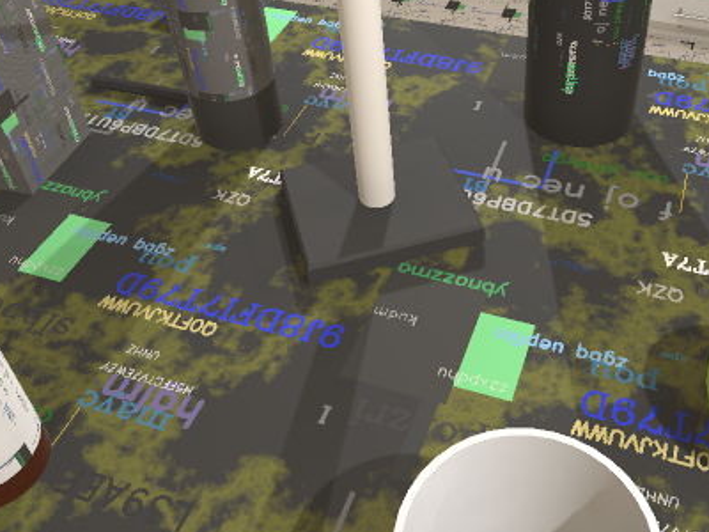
Of the two, pixel (23, 350) and pixel (454, 135), the one nearest the camera is pixel (23, 350).
The camera is separated from pixel (385, 9) by 228.1cm.
The 3D distance between pixel (23, 350) and pixel (385, 9) comes to 197.3cm.
From the camera's viewpoint, the farther of pixel (493, 449) and pixel (497, 302) is pixel (497, 302).
The scene depth at pixel (220, 73) is 53.2cm.
The estimated depth of pixel (410, 524) from the camera is 30.6cm.
The vector from pixel (220, 73) to pixel (497, 302) has a length of 22.5cm.
The straight-line distance between pixel (493, 449) and pixel (410, 524) is 4.2cm.
